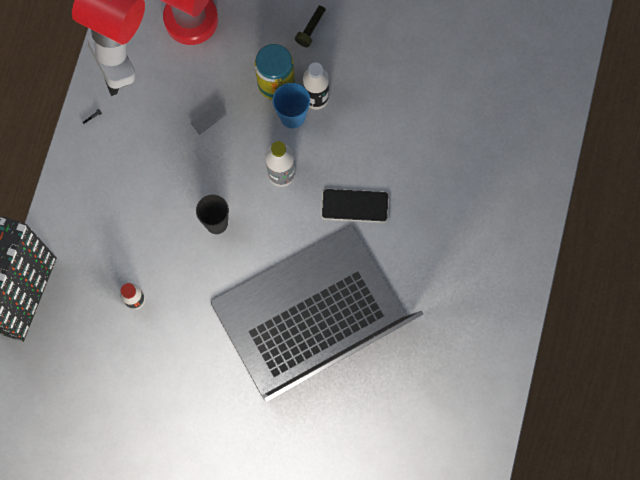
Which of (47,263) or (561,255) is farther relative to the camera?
(561,255)

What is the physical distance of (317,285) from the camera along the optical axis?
2635 millimetres

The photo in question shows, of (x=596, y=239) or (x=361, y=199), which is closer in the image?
(x=361, y=199)

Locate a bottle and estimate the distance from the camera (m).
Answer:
(317, 85), 2.624 m

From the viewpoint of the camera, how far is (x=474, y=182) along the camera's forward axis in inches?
106.34

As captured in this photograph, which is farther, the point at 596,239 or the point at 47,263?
the point at 596,239

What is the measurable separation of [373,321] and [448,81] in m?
0.57

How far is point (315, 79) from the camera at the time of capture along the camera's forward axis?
2610 millimetres

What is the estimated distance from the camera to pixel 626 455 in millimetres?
3372

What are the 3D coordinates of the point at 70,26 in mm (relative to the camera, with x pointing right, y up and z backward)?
(-738, 631, -3702)

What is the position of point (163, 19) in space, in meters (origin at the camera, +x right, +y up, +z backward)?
(-0.346, 0.488, -2.769)

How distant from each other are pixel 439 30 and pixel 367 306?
651 millimetres

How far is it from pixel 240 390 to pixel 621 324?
1326 millimetres

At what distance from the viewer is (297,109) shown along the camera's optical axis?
2.74 metres

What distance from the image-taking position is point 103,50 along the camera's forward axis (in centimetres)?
236.8

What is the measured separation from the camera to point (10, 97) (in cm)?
364.7

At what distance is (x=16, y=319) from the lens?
99.43 inches

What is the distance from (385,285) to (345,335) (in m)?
0.14
